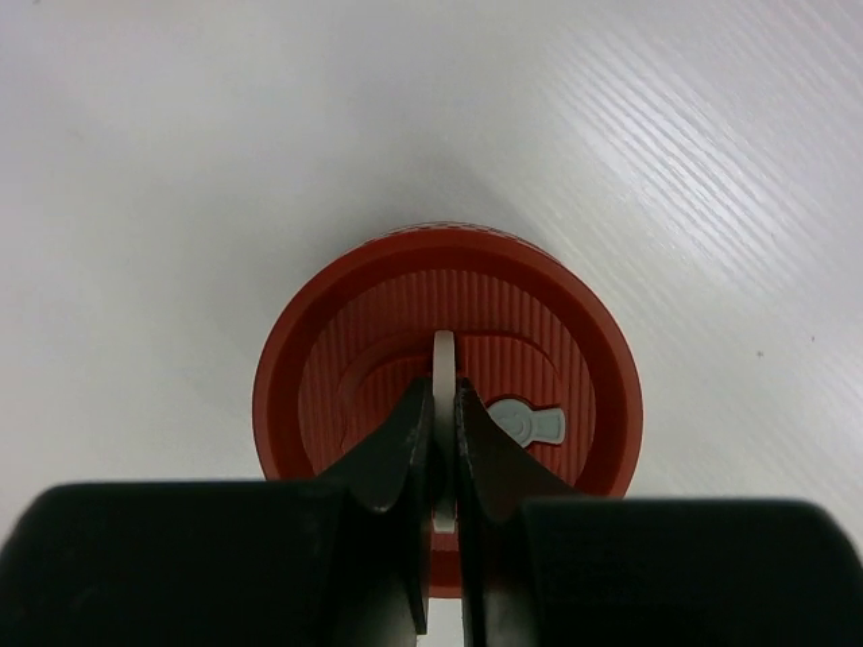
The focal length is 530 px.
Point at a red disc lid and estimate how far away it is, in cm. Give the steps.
Pixel: (541, 344)
Endpoints: (264, 346), (634, 365)
Size in pixels = sqrt((634 - 264)^2 + (365 - 346)^2) = 370 px
Actual size: about 10.4 cm
Distance = focal length * actual size / size in pixels = 530 * 10.4 / 370 = 14.9 cm
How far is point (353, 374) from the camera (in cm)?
15.0
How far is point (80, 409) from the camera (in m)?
0.221
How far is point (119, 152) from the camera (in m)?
0.196
